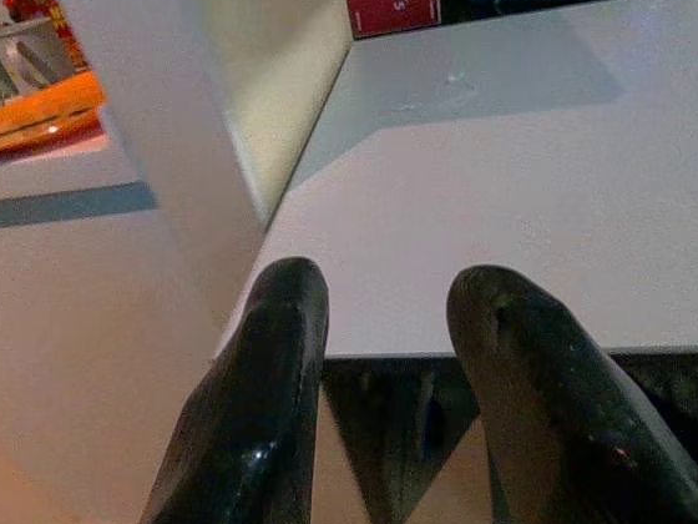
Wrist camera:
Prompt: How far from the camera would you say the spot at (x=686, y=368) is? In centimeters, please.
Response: 21.4

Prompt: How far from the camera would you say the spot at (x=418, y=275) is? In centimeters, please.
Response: 28.8

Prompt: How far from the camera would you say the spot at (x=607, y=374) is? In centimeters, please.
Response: 6.5

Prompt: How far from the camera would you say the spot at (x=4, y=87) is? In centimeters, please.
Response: 66.9

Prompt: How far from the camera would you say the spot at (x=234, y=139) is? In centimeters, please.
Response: 36.3

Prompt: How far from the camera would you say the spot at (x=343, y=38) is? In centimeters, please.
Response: 70.5

